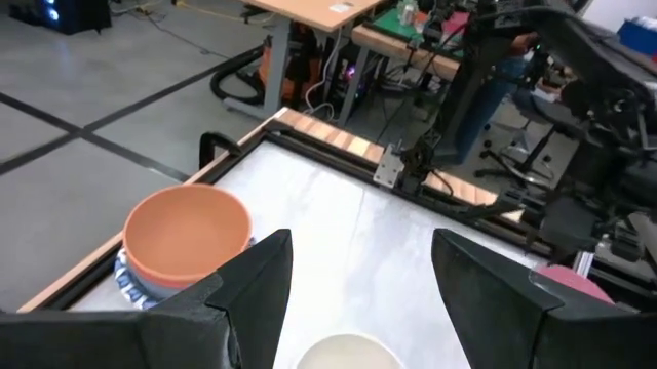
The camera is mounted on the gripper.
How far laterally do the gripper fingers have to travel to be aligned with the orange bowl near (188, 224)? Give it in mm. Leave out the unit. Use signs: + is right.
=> -221
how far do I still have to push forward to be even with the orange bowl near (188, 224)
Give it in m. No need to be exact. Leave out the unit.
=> 0.34
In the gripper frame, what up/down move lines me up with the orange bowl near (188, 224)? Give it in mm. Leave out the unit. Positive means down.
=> 161
